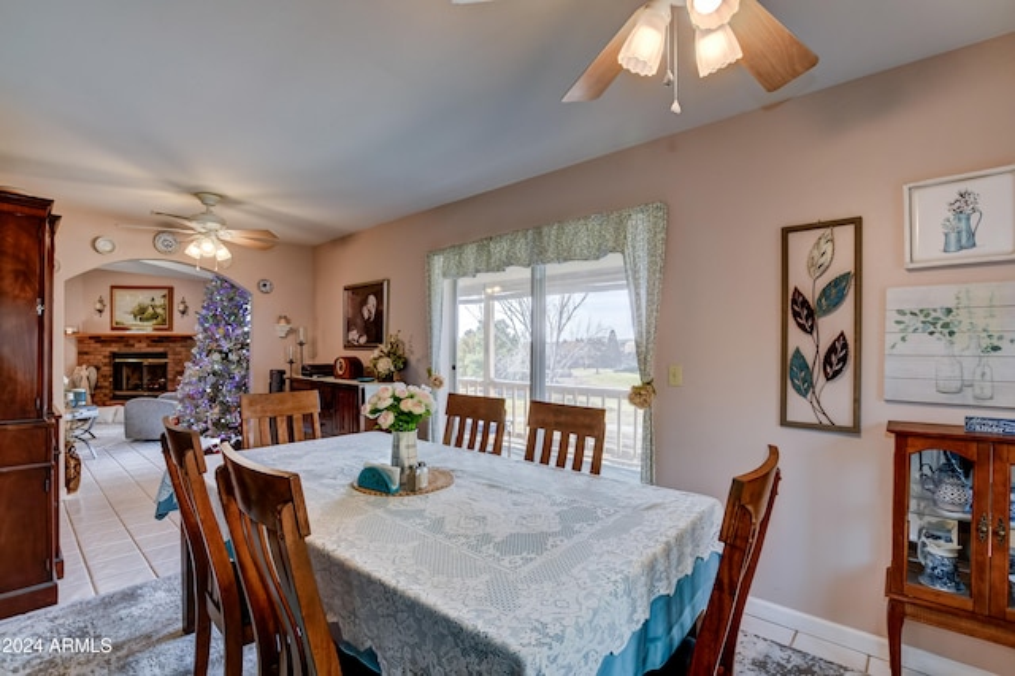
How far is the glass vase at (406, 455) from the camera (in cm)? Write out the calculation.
Opposite edges: (404, 431), (404, 475)
Actual size ≈ 17.8 cm
Apparent size = 475 - 431 = 44 px
Focal length ≈ 470 px
Depth = focal length * actual size / apparent size = 470 * 17.8 / 44 = 190.1 cm
